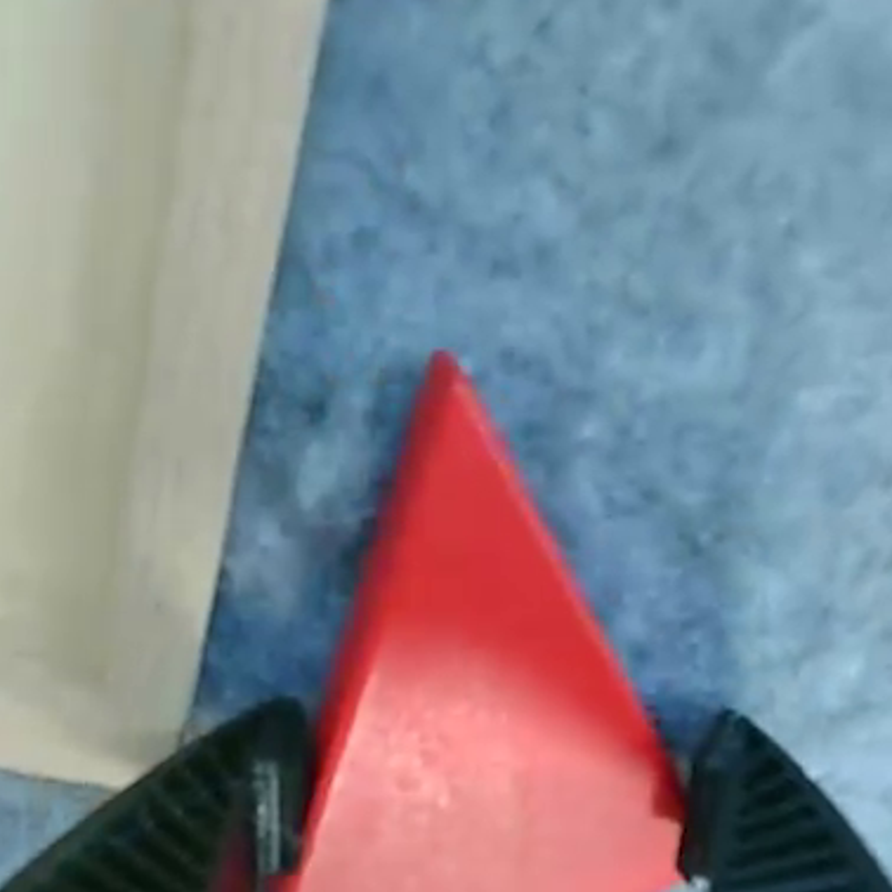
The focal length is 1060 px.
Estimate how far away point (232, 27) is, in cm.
8.6
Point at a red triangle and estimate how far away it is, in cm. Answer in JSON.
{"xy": [499, 796], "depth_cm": 11.3}
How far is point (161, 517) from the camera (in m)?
0.109
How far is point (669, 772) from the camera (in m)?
0.113
